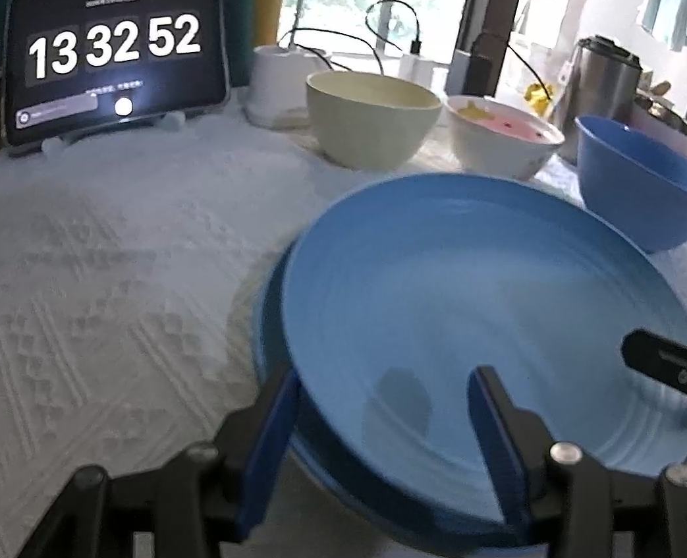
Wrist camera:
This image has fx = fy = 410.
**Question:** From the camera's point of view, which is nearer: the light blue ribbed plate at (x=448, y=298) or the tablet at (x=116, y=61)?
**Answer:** The light blue ribbed plate.

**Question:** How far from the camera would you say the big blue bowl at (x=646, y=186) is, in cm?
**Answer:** 23.2 cm.

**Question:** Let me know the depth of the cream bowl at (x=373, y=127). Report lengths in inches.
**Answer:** 11.4 in.

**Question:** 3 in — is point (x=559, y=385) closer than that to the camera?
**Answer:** No.

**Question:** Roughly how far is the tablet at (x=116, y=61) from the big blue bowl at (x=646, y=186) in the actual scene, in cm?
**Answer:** 48.6 cm.

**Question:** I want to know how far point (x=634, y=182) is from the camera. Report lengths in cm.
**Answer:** 23.9 cm.

